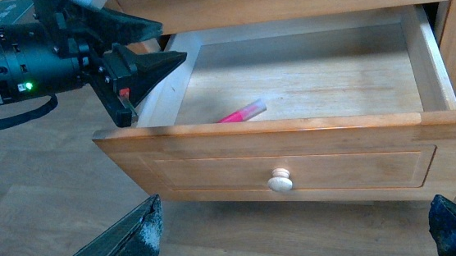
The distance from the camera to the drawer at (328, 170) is 12.8 inches.
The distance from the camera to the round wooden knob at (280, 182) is 12.6 inches.
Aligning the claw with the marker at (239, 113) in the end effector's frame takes 1.6 inches left and 5.3 inches down.
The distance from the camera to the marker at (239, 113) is 17.5 inches.
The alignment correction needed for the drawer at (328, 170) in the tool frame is 2.2 inches right and 5.0 inches down.
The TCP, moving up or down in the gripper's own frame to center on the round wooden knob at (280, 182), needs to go 5.3 inches down.
